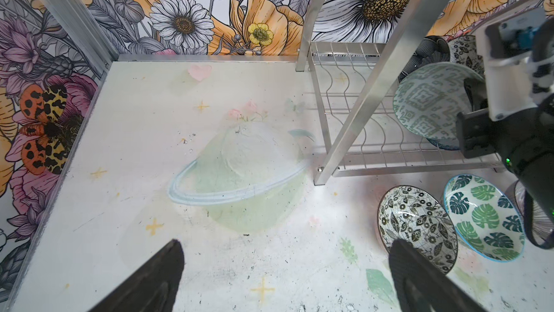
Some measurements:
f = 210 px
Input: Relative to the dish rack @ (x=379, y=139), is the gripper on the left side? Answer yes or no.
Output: yes
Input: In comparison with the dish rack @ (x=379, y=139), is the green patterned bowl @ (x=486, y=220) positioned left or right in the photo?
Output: right
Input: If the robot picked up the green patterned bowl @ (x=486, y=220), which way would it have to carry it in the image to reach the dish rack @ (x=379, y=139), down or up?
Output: up
